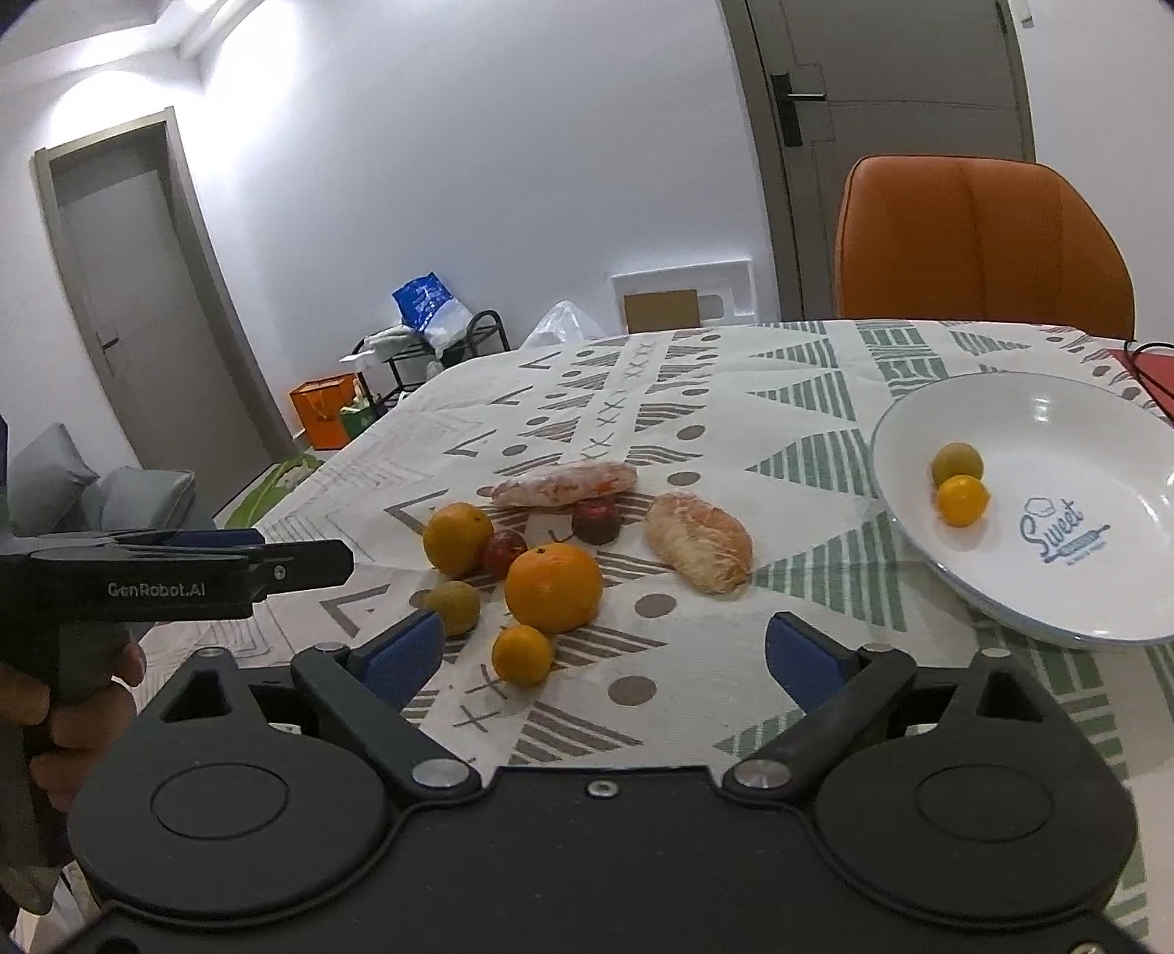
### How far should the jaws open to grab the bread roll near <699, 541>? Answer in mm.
Width-wise, the bread roll near <699, 541> comes in at 35 mm.

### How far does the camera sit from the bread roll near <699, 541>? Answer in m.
The bread roll near <699, 541> is at a depth of 0.249 m.

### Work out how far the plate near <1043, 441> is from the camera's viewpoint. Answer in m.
In this image, the depth of the plate near <1043, 441> is roughly 0.235 m.

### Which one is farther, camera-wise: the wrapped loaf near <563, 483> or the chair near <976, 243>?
Seen from the camera, of the wrapped loaf near <563, 483> and the chair near <976, 243> the further one is the chair.

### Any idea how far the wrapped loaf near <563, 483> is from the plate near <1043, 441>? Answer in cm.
From the wrapped loaf near <563, 483> to the plate near <1043, 441> it is 27.4 cm.

